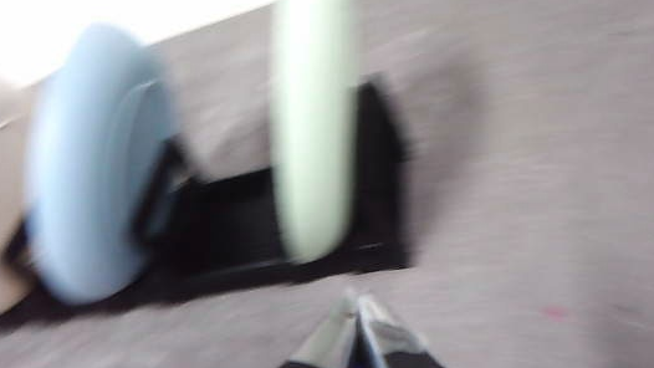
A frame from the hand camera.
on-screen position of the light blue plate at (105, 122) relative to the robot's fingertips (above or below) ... above
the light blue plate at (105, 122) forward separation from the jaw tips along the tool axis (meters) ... 0.21
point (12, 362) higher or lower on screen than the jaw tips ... lower
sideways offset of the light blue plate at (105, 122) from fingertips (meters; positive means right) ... -0.15
